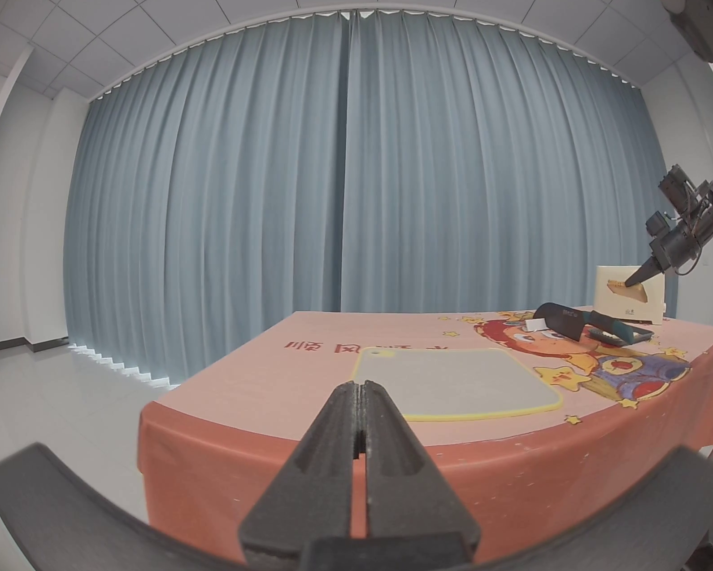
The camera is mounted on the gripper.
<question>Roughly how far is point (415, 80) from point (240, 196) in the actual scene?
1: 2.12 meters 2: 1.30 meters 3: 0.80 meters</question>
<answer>2</answer>
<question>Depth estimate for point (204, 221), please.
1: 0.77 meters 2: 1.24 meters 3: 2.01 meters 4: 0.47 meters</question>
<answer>2</answer>
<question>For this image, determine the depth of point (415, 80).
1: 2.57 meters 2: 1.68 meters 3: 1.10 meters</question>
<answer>3</answer>
